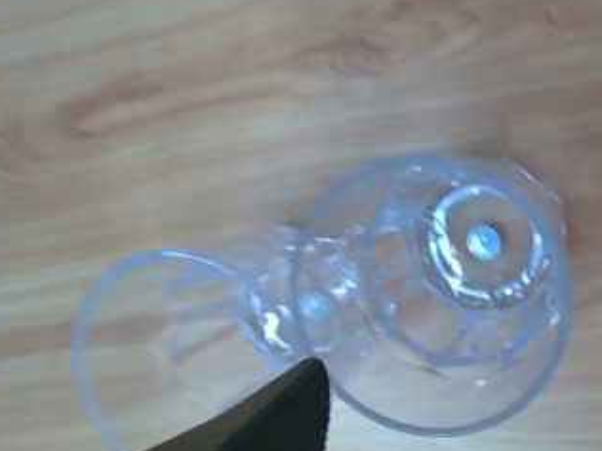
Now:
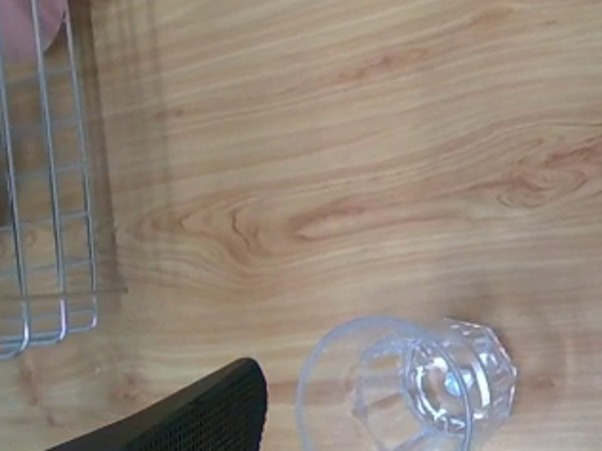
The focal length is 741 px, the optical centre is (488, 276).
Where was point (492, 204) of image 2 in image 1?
[325, 74]
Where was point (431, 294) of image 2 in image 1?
[260, 196]
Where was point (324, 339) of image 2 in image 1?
[132, 263]
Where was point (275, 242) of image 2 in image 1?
[48, 141]
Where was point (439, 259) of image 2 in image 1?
[264, 151]
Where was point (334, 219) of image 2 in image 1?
[120, 106]
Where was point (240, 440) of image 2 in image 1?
on the gripper
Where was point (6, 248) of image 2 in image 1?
out of view
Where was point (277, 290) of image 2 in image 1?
[61, 204]
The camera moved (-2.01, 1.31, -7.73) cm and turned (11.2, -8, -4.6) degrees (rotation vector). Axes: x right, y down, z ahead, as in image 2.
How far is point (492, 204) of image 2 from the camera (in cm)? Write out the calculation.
In image 1: (325, 74)
Lens distortion: small
Without the rotation = (325, 74) rotated by (-11.2, 8, 4.6) degrees = (445, 218)
Disparity in x = 445 − 492 = -47 px
Pixels from centre = 445 − 488 = -43 px
Depth = (focal length × move right − pixels from centre × move ahead) / disparity = (741 × (-2.01) − (-43) × (-7.73)) / (-47) = (-1489.41 − 332.39) / (-47) = -1821.8 / (-47) = 38.8 cm
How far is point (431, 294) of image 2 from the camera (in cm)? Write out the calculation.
In image 1: (260, 196)
Lens distortion: small
Without the rotation = (260, 196) rotated by (-11.2, 8, 4.6) degrees = (371, 328)
Disparity in x = 371 − 431 = -60 px
Pixels from centre = 371 − 488 = -117 px
Depth = (focal length × move right − pixels from centre × move ahead) / disparity = (741 × (-2.01) − (-117) × (-7.73)) / (-60) = (-1489.41 − 904.41) / (-60) = -2393.82 / (-60) = 39.9 cm
